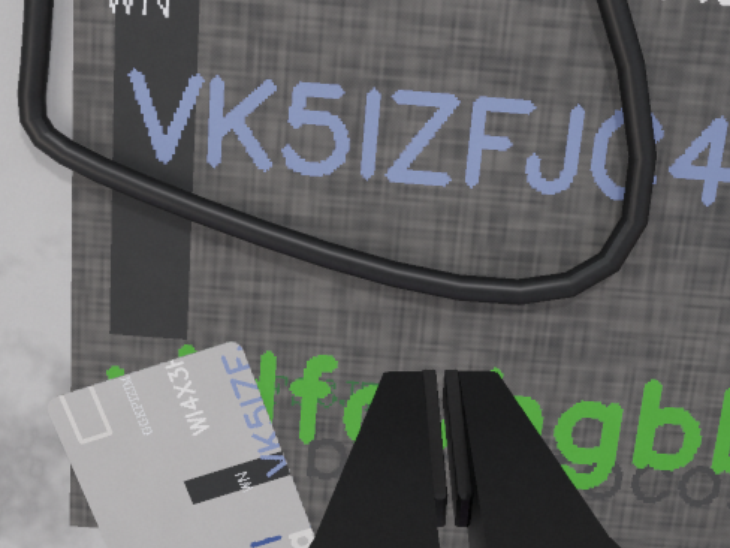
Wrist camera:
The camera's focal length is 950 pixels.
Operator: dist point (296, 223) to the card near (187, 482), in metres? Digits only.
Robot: 0.076
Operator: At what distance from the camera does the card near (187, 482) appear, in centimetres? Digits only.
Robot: 25.3
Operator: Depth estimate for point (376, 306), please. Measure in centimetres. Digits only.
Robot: 24.2
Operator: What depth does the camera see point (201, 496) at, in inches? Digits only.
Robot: 10.0
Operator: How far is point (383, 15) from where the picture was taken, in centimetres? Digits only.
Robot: 22.3
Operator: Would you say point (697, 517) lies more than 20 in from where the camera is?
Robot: no
